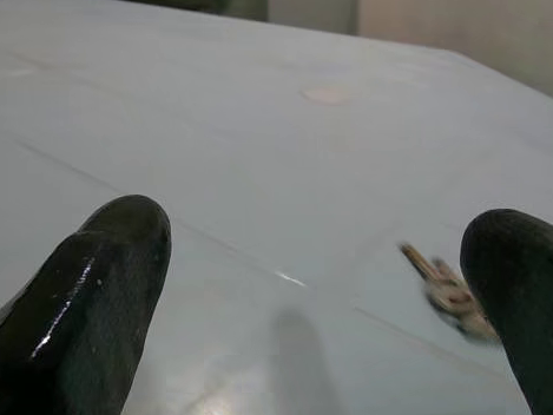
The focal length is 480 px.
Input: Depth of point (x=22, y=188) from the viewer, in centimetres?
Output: about 24.8 cm
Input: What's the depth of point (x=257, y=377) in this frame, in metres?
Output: about 0.171 m
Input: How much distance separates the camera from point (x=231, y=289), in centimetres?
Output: about 21.0 cm
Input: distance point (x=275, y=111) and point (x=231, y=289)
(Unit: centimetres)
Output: about 24.7 cm
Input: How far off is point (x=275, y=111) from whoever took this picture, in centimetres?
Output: about 42.3 cm
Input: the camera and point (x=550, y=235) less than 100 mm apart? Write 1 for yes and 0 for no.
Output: 1
